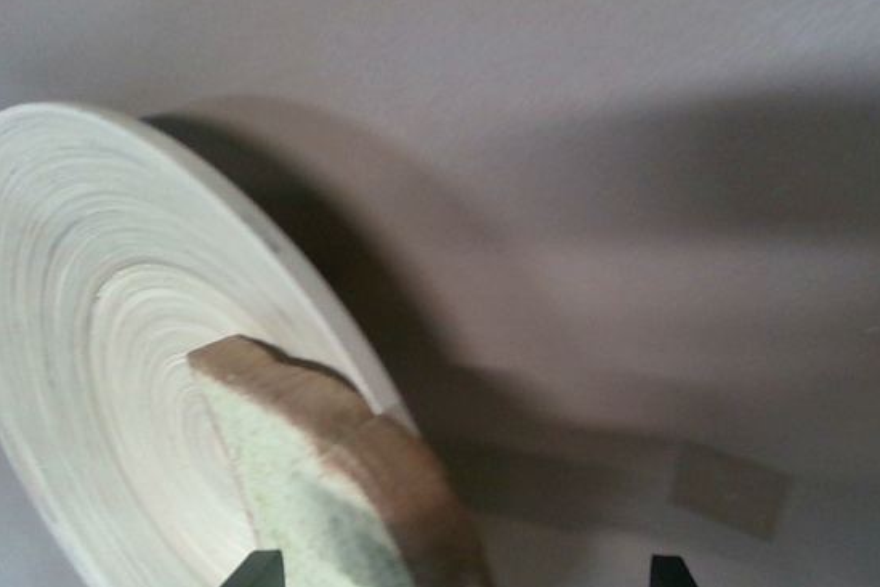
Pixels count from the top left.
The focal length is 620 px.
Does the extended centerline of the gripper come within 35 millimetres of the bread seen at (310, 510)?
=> Nope
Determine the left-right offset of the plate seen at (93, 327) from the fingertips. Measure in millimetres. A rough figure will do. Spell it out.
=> Left by one hundred eighty-one millimetres
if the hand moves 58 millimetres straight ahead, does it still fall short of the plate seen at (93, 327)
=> Yep
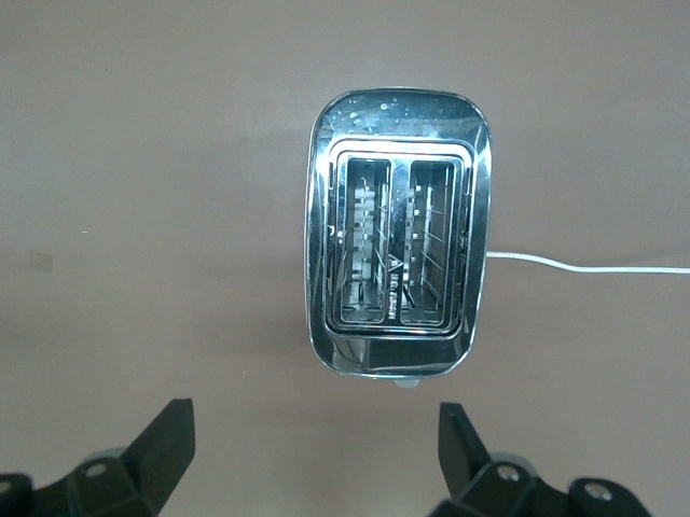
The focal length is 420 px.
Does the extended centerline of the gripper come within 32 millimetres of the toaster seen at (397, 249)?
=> Nope
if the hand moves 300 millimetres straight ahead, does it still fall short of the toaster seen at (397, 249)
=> Nope
